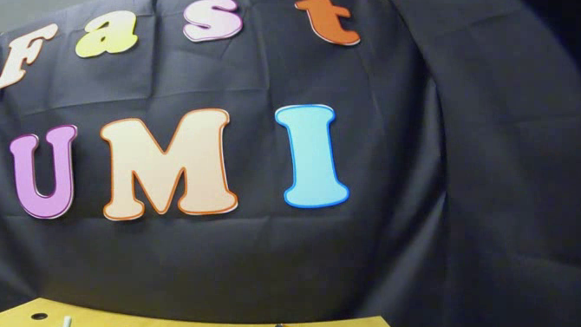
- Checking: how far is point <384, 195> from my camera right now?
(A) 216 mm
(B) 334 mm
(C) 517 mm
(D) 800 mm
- D
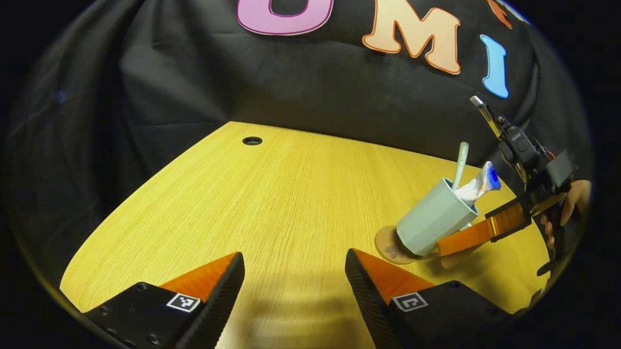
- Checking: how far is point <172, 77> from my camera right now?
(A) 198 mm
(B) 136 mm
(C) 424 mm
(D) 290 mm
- C
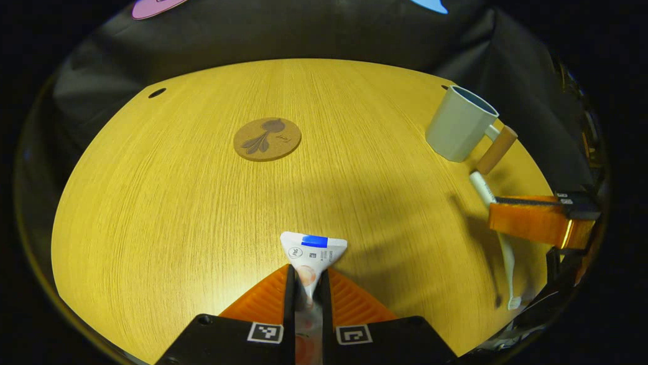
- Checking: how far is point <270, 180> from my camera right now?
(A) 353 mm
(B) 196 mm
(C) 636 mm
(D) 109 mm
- B
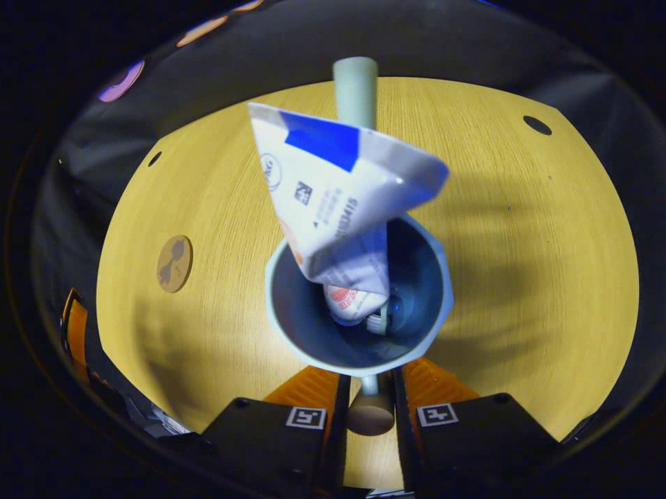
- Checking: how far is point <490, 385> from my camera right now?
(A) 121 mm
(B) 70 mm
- A
